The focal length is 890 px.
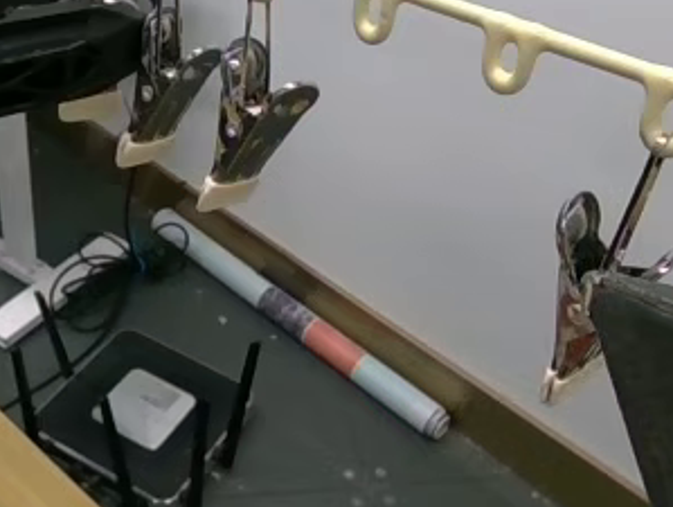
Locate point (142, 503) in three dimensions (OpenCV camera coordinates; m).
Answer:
(-0.239, 0.308, 1.072)

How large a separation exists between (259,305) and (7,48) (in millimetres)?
1191

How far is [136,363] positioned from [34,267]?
267 mm

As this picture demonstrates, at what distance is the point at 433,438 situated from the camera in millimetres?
1309

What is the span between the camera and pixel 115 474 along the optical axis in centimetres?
105.9

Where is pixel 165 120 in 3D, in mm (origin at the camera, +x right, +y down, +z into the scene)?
(-53, -41, 267)

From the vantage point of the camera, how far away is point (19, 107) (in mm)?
237

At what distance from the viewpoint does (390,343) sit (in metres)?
1.347

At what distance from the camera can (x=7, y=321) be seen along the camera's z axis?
1254mm

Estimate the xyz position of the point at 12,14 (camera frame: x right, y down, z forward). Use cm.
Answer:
(-8.9, -6.5, 22.8)

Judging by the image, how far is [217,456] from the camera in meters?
1.154

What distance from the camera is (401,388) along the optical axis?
1315mm

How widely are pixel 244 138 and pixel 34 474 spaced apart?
0.232m

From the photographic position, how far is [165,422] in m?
1.154

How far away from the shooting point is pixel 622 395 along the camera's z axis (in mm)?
107

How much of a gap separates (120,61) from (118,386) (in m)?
0.992
